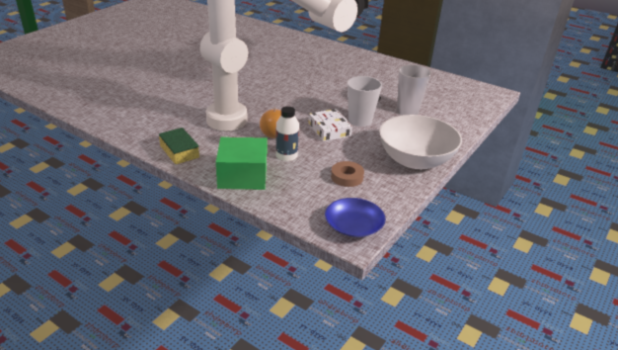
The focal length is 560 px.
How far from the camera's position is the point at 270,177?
1188mm

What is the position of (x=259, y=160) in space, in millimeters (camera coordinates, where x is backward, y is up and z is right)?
(-1117, 29, -100)

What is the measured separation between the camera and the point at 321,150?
1.284 m

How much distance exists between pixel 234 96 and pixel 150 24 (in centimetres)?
76.3

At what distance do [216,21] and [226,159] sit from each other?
31.2 centimetres

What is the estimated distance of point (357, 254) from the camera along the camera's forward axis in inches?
39.58

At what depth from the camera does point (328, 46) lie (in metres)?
1.788

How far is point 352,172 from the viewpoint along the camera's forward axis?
1.206m

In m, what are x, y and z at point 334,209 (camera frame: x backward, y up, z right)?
(-1.087, -0.066, 0.048)

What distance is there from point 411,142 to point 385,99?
23.6 centimetres

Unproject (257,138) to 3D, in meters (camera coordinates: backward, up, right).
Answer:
(-1.185, 0.077, -0.110)

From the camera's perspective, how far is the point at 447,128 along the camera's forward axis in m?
1.281

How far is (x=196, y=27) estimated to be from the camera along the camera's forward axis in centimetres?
188.9

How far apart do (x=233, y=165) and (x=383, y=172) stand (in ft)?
1.086

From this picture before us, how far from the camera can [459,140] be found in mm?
1232

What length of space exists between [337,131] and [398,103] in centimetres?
21.3

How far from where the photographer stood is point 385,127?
1277mm

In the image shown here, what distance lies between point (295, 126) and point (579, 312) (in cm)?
148.4
